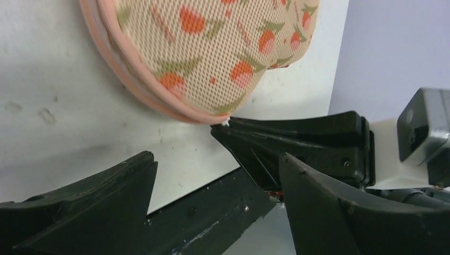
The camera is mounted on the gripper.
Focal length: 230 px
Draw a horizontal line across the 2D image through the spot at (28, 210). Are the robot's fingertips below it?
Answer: no
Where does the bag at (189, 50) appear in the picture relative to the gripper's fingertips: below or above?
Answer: above
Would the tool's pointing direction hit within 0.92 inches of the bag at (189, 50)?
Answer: no
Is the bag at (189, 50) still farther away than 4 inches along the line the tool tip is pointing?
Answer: no
